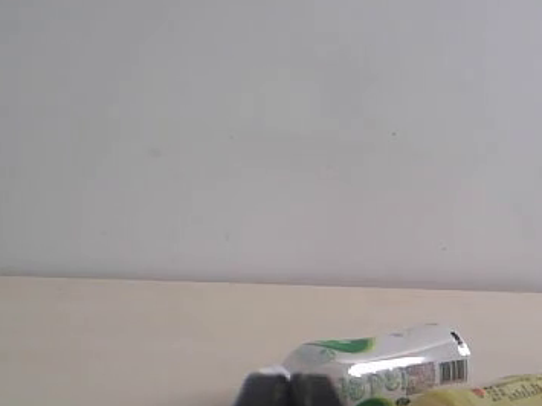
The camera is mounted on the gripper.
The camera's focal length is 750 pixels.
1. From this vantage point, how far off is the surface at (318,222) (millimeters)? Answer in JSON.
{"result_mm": 775}
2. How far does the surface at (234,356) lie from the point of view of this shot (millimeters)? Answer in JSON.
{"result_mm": 614}
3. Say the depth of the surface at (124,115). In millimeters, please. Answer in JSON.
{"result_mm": 677}
